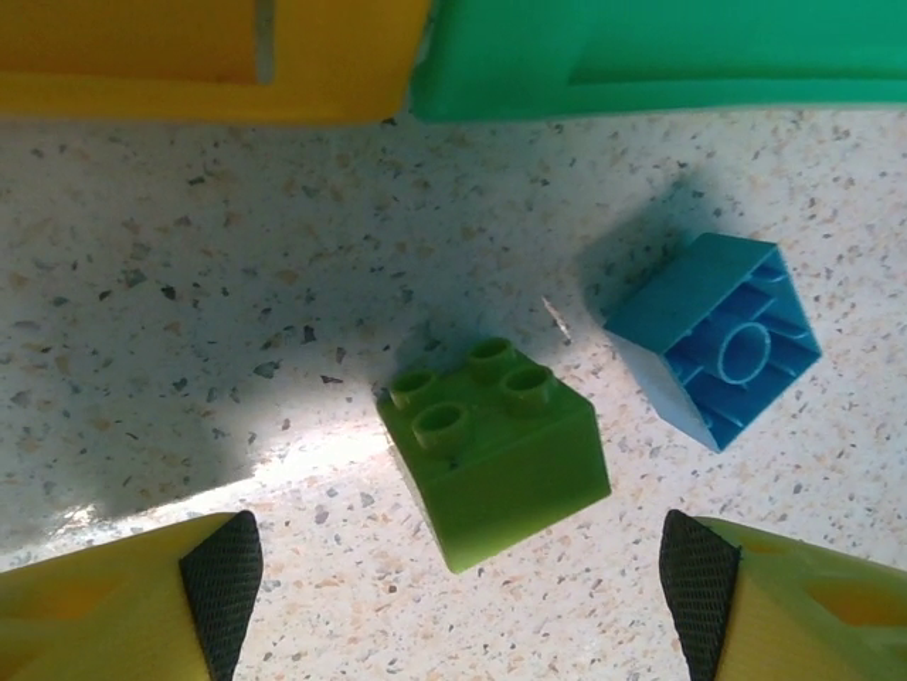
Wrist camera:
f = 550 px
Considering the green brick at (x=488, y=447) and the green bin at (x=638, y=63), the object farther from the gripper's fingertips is the green bin.
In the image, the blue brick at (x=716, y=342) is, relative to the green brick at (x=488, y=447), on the right.
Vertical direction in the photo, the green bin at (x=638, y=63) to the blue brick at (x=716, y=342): down.
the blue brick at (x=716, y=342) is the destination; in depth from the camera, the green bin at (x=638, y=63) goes farther
